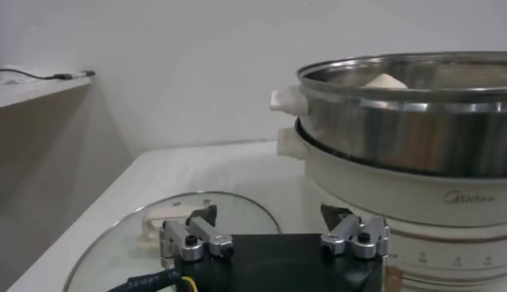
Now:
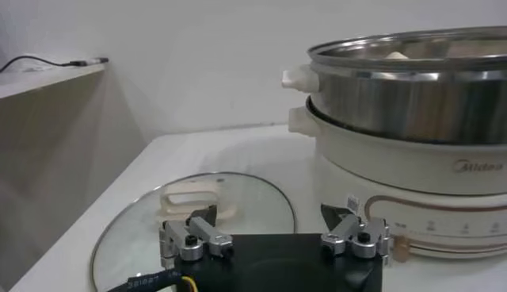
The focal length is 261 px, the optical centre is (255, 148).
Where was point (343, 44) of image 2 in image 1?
[332, 64]
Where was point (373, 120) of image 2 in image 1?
[362, 147]
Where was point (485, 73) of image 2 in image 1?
[473, 105]
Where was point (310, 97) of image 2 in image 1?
[299, 119]
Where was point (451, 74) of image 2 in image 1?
[440, 106]
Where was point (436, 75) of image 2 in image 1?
[425, 106]
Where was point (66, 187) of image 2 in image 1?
[48, 203]
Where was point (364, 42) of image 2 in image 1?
[354, 62]
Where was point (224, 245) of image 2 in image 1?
on the gripper
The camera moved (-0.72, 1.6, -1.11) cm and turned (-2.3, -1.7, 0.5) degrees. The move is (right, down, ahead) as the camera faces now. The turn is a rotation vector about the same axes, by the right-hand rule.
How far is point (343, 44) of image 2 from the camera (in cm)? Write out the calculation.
Match in image 1: (332, 64)
Lens distortion: small
Without the rotation = (332, 64) rotated by (2.3, 1.7, -0.5) degrees = (341, 51)
Parallax in y = 51 - 44 = 7 px, too small to triangulate
Depth ≈ 42.3 cm
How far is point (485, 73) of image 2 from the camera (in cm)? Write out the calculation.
Match in image 1: (473, 105)
Lens distortion: small
Without the rotation = (473, 105) rotated by (2.3, 1.7, -0.5) degrees = (488, 91)
Parallax in y = 91 - 73 = 18 px
Pixels from centre = 91 - 148 = -57 px
Depth = (focal length * move down - pixels from centre * move ahead) / parallax = (261 * 1.6 - (-57) * (-1.11)) / 18 = (417.6 - 63.27) / 18 = 354.33 / 18 = 19.7 cm
